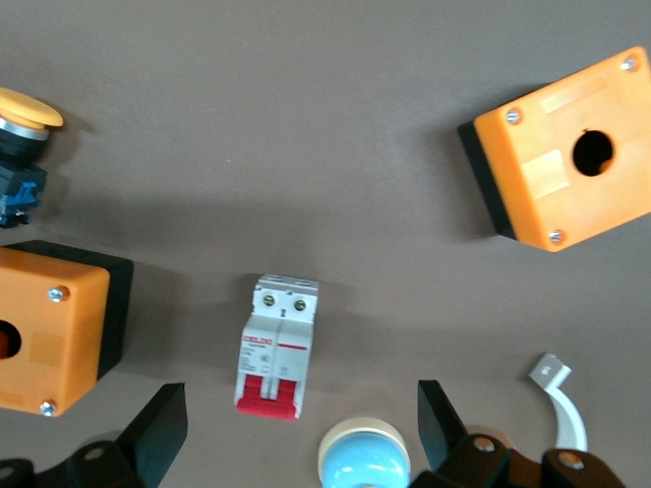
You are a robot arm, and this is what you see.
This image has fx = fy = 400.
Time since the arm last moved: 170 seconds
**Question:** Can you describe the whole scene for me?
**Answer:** Several electrical-looking parts are spread out on a plain grey surface, seen from above. There are two orange and black boxes with holes, a yellow-topped button, a white and red circuit breaker, a light blue dome and a curved white piece. Two dark gripper fingers reach in from the bottom edge.

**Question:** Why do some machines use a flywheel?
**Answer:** A flywheel stores energy as it spins, which helps keep the machine's speed steady.

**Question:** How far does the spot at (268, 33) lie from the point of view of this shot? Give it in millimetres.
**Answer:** ~240 mm.

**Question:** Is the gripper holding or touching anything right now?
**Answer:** No, the gripper's fingers are open and nothing is held between them.

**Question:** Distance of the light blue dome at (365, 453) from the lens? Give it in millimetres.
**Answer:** ~255 mm.

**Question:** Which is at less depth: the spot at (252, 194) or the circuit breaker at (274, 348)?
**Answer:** The circuit breaker at (274, 348).

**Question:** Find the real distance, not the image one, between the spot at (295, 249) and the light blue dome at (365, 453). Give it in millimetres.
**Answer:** ~141 mm.

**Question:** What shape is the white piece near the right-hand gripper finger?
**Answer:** Curved, like a hook

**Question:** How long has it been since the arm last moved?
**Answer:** It has been 170 seconds since the arm last moved.

